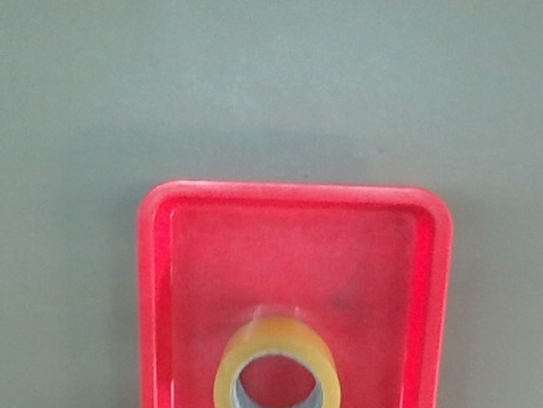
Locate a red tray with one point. (187, 329)
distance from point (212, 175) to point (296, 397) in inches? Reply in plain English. 8.8 inches or so.
